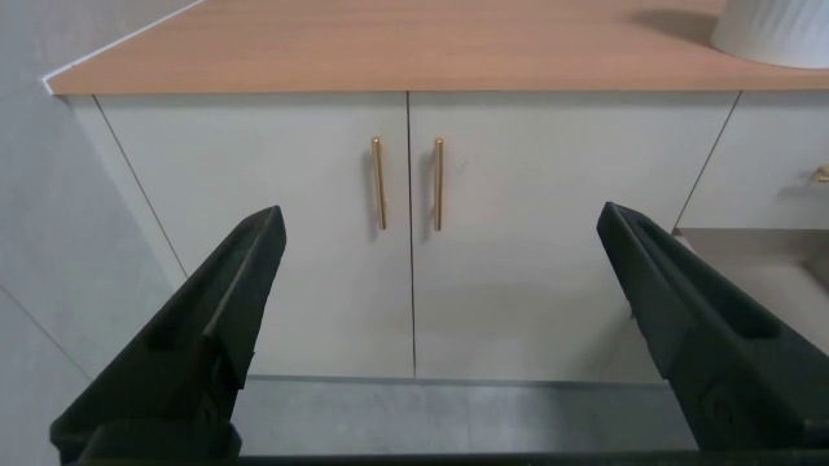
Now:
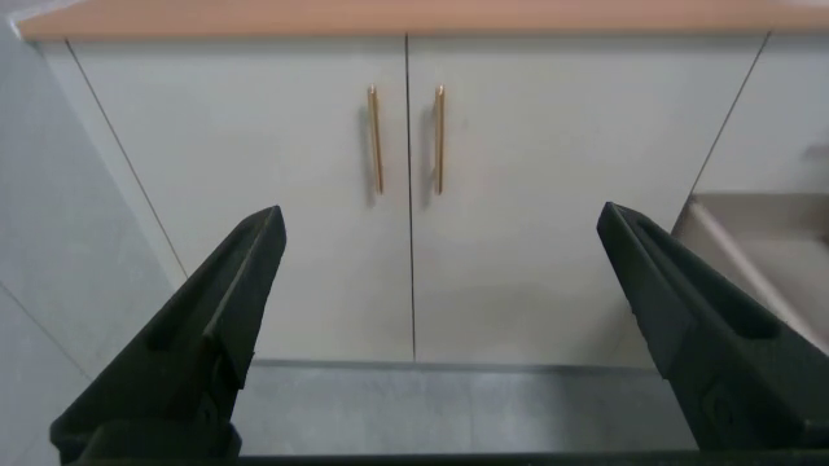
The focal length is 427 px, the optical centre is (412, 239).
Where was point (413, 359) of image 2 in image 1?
[413, 374]
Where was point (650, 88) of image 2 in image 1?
[635, 138]
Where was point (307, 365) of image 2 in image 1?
[311, 378]
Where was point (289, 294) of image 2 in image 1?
[296, 316]
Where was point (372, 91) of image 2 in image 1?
[376, 141]
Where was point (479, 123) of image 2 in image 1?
[476, 167]
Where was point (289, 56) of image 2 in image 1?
[299, 108]
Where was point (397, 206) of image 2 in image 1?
[398, 239]
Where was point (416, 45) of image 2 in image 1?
[417, 102]
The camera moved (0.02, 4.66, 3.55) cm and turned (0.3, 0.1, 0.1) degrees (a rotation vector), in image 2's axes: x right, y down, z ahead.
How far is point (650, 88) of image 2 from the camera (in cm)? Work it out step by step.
In image 1: (635, 138)
Lens distortion: small
Without the rotation = (635, 138) rotated by (-0.3, -0.1, -0.1) degrees = (634, 140)
Shift in y = 140 − 88 = 52 px
Pixels from centre = 140 − 239 = -99 px
Depth = (focal length × move down − pixels from centre × move ahead) ÷ shift = (427 × 4.66 − (-99) × 3.55) ÷ 52 = (1989.82 − (-351.45)) ÷ 52 = 2341.27 ÷ 52 = 45.0 cm
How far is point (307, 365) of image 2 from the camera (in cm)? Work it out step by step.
In image 1: (311, 378)
Lens distortion: small
Without the rotation = (311, 378) rotated by (-0.3, -0.1, -0.1) degrees = (310, 381)
Shift in y = 381 − 365 = 16 px
Pixels from centre = 381 − 239 = 142 px
Depth = (focal length × move down − pixels from centre × move ahead) ÷ shift = (427 × 4.66 − 142 × 3.55) ÷ 16 = (1989.82 − 504.1) ÷ 16 = 1485.72 ÷ 16 = 92.9 cm
